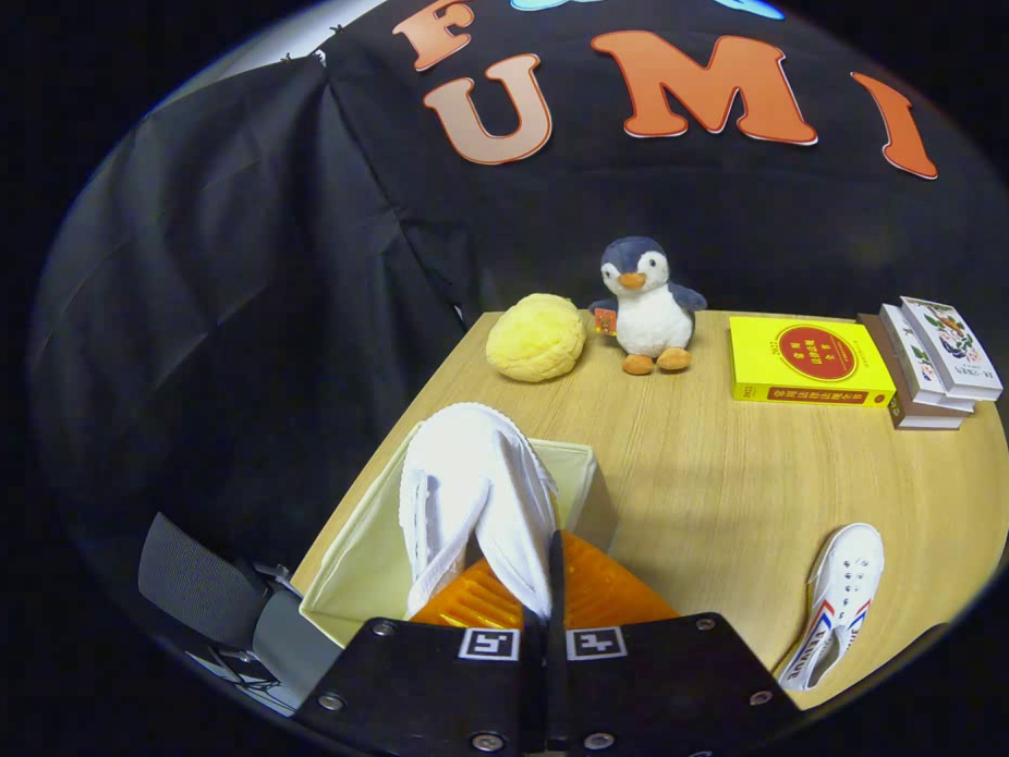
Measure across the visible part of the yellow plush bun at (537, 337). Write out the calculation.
Physical span ~ 14.0 cm
Endpoints: (495, 323), (579, 352)
Span in the image = sqrt((579 - 495)**2 + (352 - 323)**2) = 89 px
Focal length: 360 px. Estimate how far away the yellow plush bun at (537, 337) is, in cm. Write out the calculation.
Distance from the camera = focal length * physical span / span in the image = 360 * 14.0 / 89 = 56.6 cm
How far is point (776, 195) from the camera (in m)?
0.452
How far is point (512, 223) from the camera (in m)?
0.776
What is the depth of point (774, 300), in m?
0.616
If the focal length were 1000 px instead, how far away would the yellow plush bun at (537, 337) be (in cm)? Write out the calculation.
Distance from the camera = focal length * physical span / span in the image = 1000 * 14.0 / 89 = 157.3 cm
